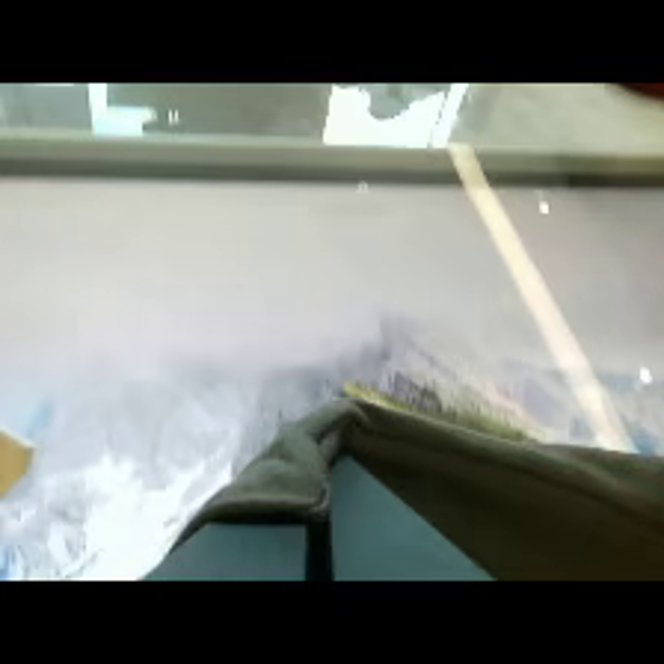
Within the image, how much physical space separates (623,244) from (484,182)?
0.228 metres

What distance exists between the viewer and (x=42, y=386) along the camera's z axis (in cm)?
77.4

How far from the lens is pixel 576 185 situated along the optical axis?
1140 mm

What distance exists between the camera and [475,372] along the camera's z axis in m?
0.861

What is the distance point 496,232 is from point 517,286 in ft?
0.362

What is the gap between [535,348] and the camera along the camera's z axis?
2.945ft

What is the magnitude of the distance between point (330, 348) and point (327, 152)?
40.2 cm

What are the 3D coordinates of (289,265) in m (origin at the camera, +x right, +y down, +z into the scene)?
(-0.026, -0.104, 0.945)

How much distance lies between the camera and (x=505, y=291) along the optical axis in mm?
958

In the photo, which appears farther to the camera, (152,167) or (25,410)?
(152,167)

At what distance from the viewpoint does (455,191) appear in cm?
109.5

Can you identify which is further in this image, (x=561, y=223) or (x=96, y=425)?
(x=561, y=223)

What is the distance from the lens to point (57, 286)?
0.867 m

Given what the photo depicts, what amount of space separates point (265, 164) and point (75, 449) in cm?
54.1

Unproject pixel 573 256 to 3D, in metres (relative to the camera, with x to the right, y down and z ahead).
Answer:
(0.381, -0.126, 1.025)

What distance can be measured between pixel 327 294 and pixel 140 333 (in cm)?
24.1

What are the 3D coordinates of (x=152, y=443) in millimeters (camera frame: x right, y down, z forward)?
(-164, 104, 746)

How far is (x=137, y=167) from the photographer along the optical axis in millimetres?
1030

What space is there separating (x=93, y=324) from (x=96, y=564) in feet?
0.976

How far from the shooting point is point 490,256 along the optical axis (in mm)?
1004
